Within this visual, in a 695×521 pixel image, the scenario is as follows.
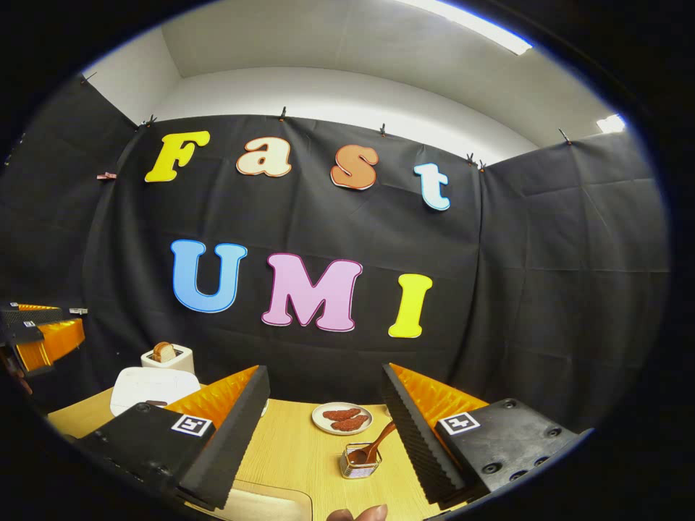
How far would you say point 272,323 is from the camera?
80.3 centimetres

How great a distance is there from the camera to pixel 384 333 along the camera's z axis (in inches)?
34.62

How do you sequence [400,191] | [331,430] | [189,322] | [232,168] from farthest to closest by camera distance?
[400,191], [232,168], [189,322], [331,430]

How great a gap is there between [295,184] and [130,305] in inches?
35.09

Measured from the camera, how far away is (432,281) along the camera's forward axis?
0.950m

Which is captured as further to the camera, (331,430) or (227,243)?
(227,243)

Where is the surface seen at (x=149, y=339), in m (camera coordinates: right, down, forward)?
(-0.802, 0.369, 0.636)

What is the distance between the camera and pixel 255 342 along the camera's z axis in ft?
2.571

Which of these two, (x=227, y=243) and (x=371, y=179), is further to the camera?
(x=371, y=179)

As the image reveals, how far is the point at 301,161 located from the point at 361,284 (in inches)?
24.41

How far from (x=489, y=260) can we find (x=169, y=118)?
1788 millimetres

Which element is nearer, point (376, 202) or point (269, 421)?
point (269, 421)

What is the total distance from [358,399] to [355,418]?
26.8 cm

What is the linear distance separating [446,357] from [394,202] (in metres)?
0.831

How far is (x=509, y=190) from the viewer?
3.153ft

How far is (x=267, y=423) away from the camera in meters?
0.507

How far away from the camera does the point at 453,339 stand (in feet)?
3.102

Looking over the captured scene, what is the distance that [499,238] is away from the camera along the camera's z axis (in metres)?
0.973

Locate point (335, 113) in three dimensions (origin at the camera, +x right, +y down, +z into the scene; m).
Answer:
(-0.040, -0.888, 1.008)

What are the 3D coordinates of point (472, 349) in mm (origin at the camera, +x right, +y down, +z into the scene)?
(604, 468, 911)

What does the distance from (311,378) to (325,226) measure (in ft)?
2.235

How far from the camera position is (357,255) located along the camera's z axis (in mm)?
890

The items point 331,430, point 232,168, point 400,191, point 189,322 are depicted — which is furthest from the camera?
point 400,191
